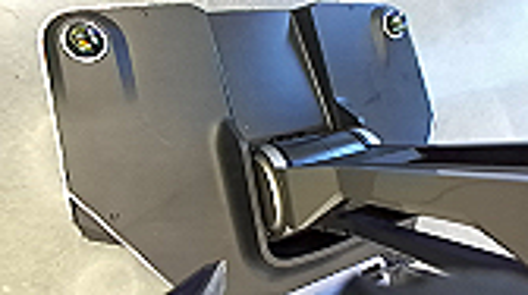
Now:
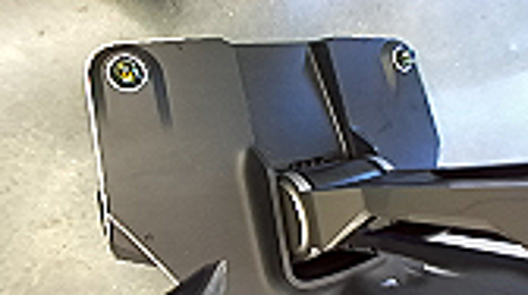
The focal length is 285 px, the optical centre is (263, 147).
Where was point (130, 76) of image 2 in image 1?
[88, 45]
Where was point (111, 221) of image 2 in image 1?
[73, 200]
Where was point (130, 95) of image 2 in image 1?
[89, 65]
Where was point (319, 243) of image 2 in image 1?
[293, 222]
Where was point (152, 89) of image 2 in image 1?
[114, 58]
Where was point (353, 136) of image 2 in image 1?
[337, 108]
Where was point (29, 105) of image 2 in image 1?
out of view
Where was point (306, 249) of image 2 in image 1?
[281, 227]
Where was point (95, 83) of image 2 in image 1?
[50, 52]
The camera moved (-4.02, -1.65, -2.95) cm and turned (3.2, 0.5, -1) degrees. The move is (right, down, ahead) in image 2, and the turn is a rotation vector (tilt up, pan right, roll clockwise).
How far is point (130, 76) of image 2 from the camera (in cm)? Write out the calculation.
Same point in image 1: (88, 45)
Lens distortion: small
Corrected for the turn = (88, 45) rotated by (-3.2, -0.5, 1) degrees = (89, 59)
Parallax in x = 89 − 130 = -41 px
Pixels from centre = 89 − 263 = -174 px
Depth = (focal length × move right − pixels from centre × move ahead) ÷ parallax = (285 × (-4.02) − (-174) × (-2.95)) ÷ (-41) = (-1145.7 − 513.3) ÷ (-41) = -1659 ÷ (-41) = 40.5 cm
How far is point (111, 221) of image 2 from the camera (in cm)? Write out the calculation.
Same point in image 1: (73, 200)
Lens distortion: small
Corrected for the turn = (73, 200) rotated by (-3.2, -0.5, 1) degrees = (66, 214)
Parallax in x = 66 − 111 = -45 px
Pixels from centre = 66 − 263 = -197 px
Depth = (focal length × move right − pixels from centre × move ahead) ÷ parallax = (285 × (-4.02) − (-197) × (-2.95)) ÷ (-45) = (-1145.7 − 581.15) ÷ (-45) = -1726.85 ÷ (-45) = 38.4 cm
